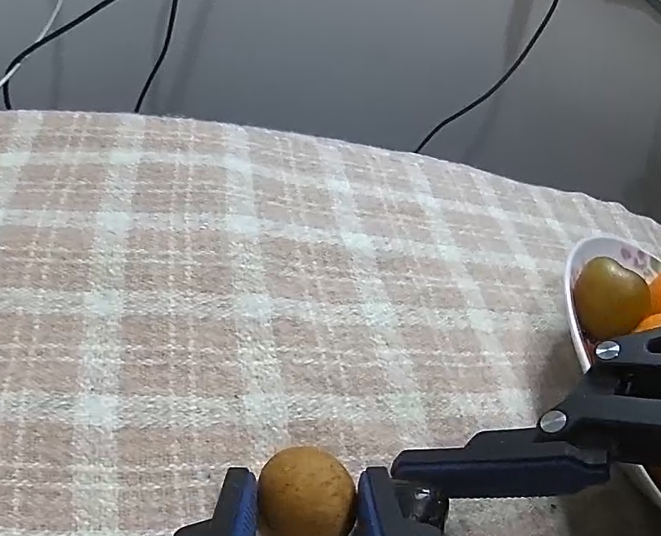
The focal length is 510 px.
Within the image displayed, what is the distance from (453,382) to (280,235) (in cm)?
8.5

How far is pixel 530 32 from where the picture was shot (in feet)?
1.334

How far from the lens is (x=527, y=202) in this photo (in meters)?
0.303

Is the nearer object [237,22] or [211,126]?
[211,126]

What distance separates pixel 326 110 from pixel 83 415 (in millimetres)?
363

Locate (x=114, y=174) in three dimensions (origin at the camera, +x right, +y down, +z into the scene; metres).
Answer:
(-0.086, -0.040, 0.191)

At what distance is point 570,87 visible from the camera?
45.8 centimetres

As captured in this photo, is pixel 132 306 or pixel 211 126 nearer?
pixel 132 306

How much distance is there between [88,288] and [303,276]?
77 millimetres

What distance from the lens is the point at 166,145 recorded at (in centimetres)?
21.3

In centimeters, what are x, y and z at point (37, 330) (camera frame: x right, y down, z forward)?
(-8.8, 1.6, 13.4)

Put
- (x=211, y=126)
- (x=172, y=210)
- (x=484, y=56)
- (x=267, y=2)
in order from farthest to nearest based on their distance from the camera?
(x=484, y=56) > (x=267, y=2) > (x=211, y=126) > (x=172, y=210)

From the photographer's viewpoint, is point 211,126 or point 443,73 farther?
point 443,73

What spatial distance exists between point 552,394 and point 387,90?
12.52 inches

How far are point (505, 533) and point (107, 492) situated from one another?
0.120 meters

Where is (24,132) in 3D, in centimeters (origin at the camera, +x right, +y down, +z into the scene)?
(-13.3, -6.5, 19.3)

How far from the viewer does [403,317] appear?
0.626 ft

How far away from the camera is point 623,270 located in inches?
7.11

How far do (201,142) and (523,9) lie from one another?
0.330 m

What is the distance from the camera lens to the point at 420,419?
0.161 metres

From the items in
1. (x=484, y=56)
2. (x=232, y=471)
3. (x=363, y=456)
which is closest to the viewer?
(x=232, y=471)

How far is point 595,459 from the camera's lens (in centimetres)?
10.7

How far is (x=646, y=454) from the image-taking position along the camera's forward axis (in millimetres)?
104
